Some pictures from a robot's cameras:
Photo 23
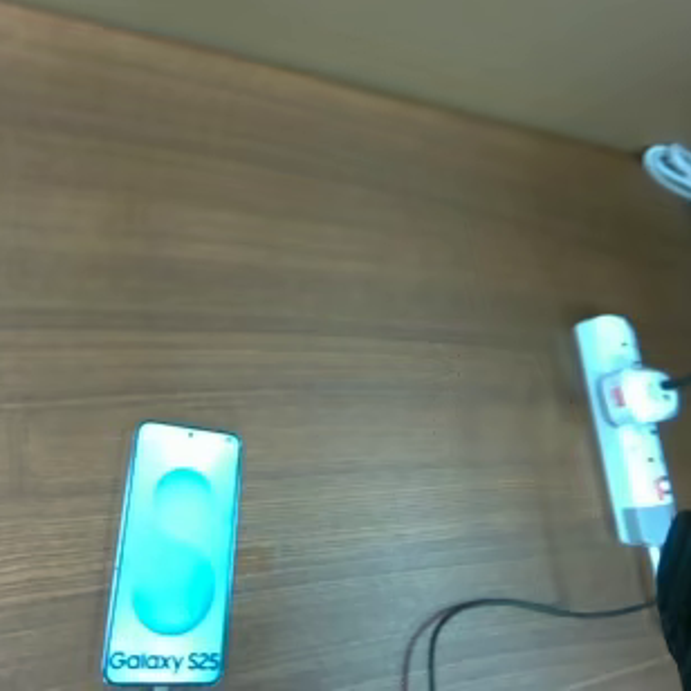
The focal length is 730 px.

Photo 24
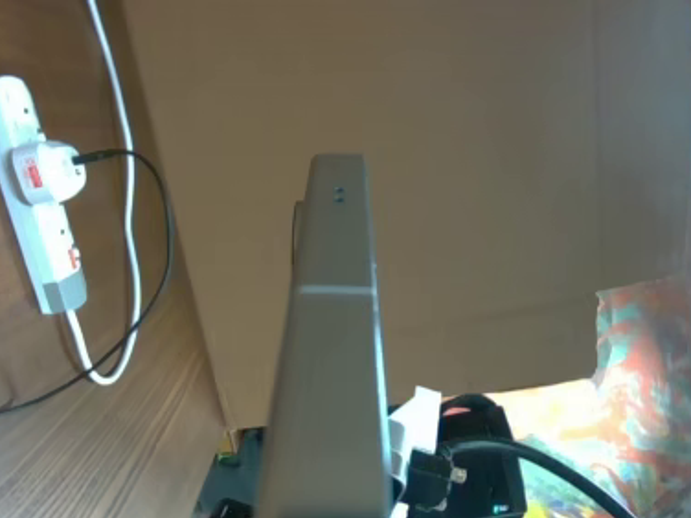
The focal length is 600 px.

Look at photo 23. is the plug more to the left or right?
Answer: right
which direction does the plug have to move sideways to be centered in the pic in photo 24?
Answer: right
